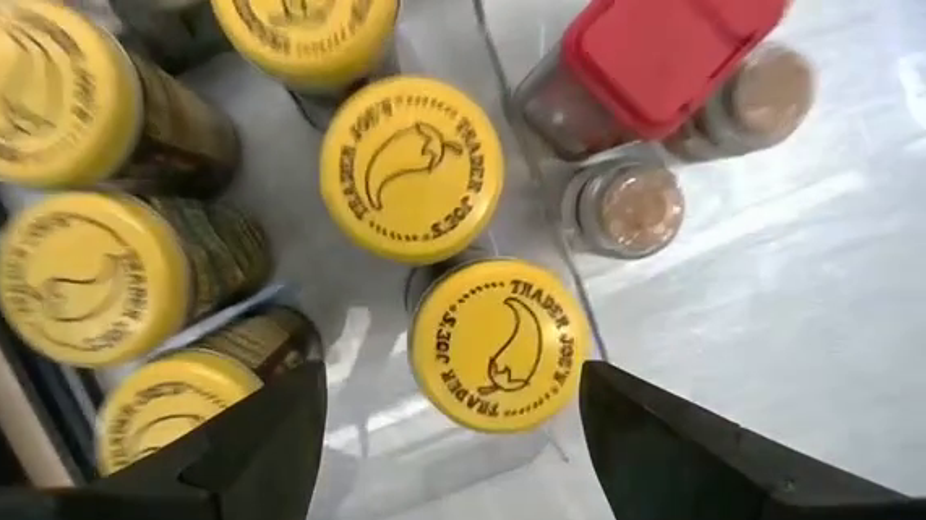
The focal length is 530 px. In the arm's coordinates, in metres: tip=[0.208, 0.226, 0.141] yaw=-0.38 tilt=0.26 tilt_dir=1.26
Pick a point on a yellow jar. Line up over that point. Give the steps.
Yellow jar: pixel (206, 375)
Spot straight below the gripper: (450, 355)
Error right in the picture ≈ -0.068 m
Error up in the picture ≈ -0.007 m
Picture right, in the arm's axes = (cos(yaw), sin(yaw)) = (cos(-0.38), sin(-0.38)) = (0.929, -0.371)
Picture up, in the arm's axes = (-sin(yaw), cos(yaw)) = (0.371, 0.929)
Move = error right * picture right + error up * picture up = -0.068 * (0.929, -0.371) + (-0.007) * (0.371, 0.929) = (-0.066, 0.019) m
Target = tip + move = (0.208, 0.226) + (-0.066, 0.019) = (0.142, 0.245) m
Distance to move = sqrt((-0.066)^2 + 0.019^2) = 0.069 m
Lined up already (within 0.02 m)? 0.069 >= 0.02, so no
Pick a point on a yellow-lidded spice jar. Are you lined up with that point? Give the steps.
Yellow-lidded spice jar: pixel (117, 264)
Spot straight below the gripper: (450, 355)
Error right in the picture ≈ -0.089 m
Error up in the picture ≈ 0.025 m
Picture right, in the arm's axes = (cos(yaw), sin(yaw)) = (cos(-0.38), sin(-0.38)) = (0.929, -0.371)
Picture up, in the arm's axes = (-sin(yaw), cos(yaw)) = (0.371, 0.929)
Move = error right * picture right + error up * picture up = -0.089 * (0.929, -0.371) + 0.025 * (0.371, 0.929) = (-0.073, 0.056) m
Target = tip + move = (0.208, 0.226) + (-0.073, 0.056) = (0.135, 0.282) m
Distance to move = sqrt((-0.073)^2 + 0.056^2) = 0.092 m
Lined up (within 0.02 m)? 0.092 >= 0.02, so no
